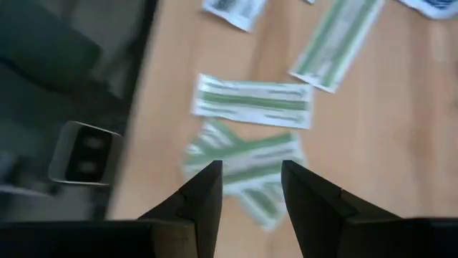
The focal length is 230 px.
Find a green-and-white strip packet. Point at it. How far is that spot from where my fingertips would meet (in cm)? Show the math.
Where the fingertips would meet: pixel (255, 167), depth ≈ 10.9 cm
Green-and-white strip packet: pixel (322, 65), depth ≈ 17.1 cm
Forward = object depth - fingertip depth = 17.1 - 10.9 = 6.2 cm
Right of the fingertips ≈ 5.6 cm
Down from the fingertips ≈ -6.5 cm
Distance = sqrt(forward^2 + right^2 + down^2) = sqrt(6.2^2 + 5.6^2 + (-6.5)^2) = 10.6 cm
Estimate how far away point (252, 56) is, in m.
0.19
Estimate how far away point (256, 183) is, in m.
0.16
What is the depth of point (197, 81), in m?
0.20
